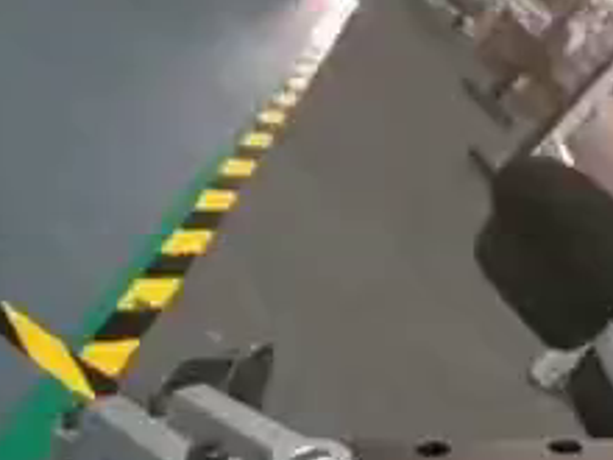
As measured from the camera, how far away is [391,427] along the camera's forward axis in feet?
4.728

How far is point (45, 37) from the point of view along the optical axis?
5.587 ft

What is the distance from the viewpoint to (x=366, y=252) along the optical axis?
1.924m

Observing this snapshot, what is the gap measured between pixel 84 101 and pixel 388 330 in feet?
2.178

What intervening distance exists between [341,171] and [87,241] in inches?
39.70

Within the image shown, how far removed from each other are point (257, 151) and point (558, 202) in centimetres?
128.4

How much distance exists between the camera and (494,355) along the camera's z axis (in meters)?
1.958

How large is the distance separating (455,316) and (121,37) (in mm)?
909

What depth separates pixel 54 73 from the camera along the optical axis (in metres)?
1.620

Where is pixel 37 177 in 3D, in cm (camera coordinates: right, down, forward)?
(-36.4, -7.6, 133.2)

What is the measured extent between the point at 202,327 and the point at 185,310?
0.033 meters

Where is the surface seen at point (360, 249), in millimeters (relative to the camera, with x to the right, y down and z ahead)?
(116, 38, 1914)

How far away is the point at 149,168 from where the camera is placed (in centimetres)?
157.9

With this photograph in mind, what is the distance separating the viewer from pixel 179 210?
5.046ft

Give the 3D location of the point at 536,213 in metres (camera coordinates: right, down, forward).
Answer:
(0.184, -0.013, 0.722)

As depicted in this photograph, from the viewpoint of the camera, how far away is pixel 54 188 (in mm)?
1346

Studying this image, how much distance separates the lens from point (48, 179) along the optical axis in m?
1.348

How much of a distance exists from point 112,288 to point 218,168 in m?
0.560
